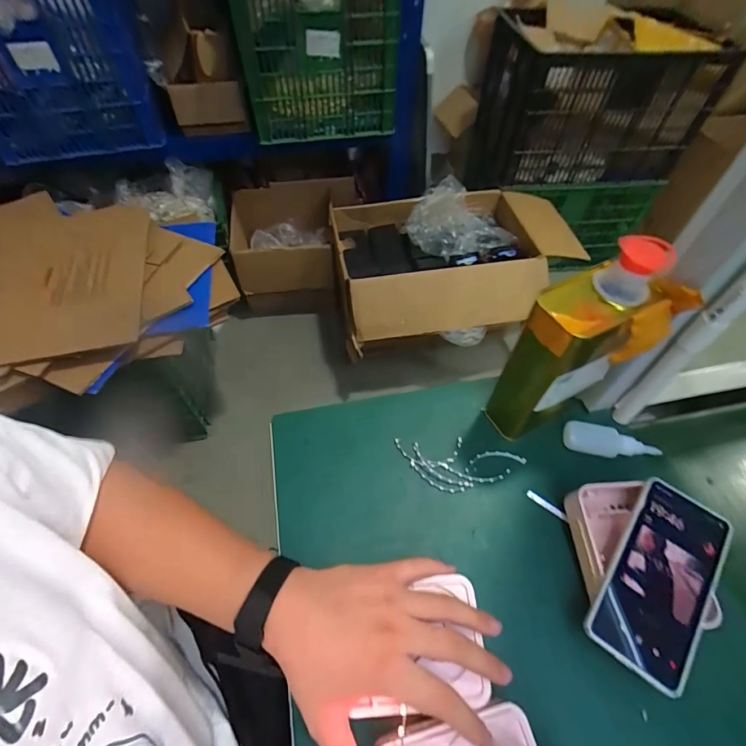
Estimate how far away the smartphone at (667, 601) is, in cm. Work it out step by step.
Edge pixels: (685, 494), (624, 666)
True size across the line of sight: about 16.6 cm
Size in the image = sqrt((685 - 624)^2 + (666 - 494)^2) = 182 px
Focal length: about 400 px
Depth = focal length * true size / size in the image = 400 * 16.6 / 182 = 36.5 cm
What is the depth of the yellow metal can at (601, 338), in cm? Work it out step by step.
Edge pixels: (489, 421), (687, 285)
True size across the line of sight: about 25.6 cm
Size in the image = sqrt((687 - 489)^2 + (421 - 285)^2) = 240 px
Depth = focal length * true size / size in the image = 400 * 25.6 / 240 = 42.7 cm
